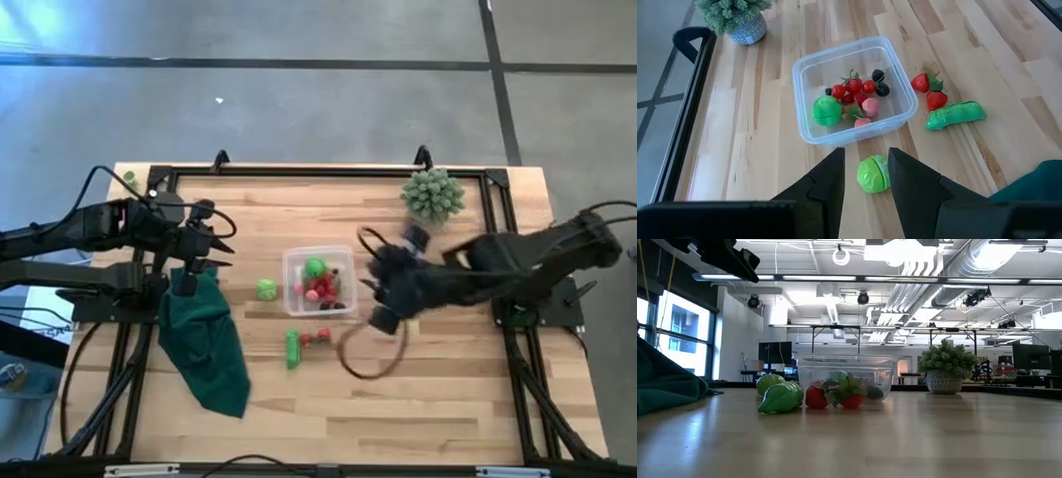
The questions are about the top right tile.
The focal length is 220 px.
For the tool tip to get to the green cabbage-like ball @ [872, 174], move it 1.8 cm to the right, 11.0 cm down and 15.1 cm forward.
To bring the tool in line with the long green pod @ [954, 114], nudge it right.
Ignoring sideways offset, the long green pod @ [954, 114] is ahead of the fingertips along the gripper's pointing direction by 21.2 cm.
